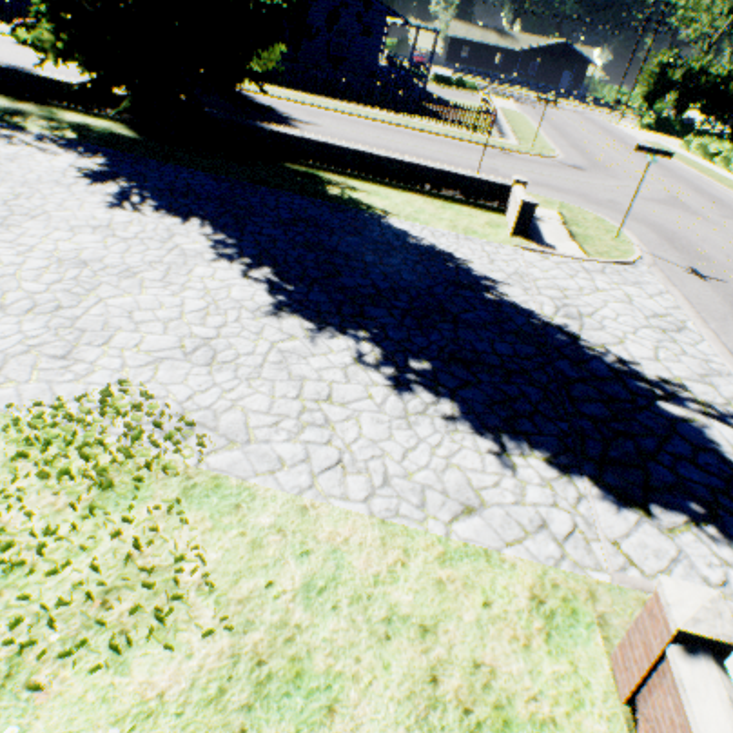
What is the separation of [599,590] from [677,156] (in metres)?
42.1

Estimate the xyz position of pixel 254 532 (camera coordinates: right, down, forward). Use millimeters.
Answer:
(-992, 1450, 5143)

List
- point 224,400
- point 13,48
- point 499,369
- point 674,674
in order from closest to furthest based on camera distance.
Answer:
point 674,674
point 224,400
point 499,369
point 13,48

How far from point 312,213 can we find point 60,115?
917 centimetres

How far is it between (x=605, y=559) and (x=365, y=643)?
105 inches

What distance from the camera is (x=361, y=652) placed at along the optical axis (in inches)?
174

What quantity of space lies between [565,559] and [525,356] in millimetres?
4093

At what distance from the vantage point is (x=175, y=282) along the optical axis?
8.87 m

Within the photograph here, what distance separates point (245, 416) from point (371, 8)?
34872 millimetres

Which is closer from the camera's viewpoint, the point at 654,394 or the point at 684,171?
the point at 654,394

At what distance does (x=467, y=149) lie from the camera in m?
25.5

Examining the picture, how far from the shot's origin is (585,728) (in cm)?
434

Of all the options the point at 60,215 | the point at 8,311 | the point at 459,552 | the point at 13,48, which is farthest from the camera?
the point at 13,48

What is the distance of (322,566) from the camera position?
499 centimetres

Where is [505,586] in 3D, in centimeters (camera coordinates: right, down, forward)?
(121, 193, 526)

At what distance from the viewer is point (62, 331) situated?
7109 millimetres

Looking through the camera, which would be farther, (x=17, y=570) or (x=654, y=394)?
(x=654, y=394)

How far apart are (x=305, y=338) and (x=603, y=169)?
82.5ft

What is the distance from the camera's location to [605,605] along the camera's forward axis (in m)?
5.28

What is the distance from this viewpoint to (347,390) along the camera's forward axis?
7.34 m

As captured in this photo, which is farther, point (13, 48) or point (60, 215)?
point (13, 48)

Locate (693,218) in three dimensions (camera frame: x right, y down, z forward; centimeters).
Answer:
(1214, -556, 2191)

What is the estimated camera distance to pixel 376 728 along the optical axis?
400cm
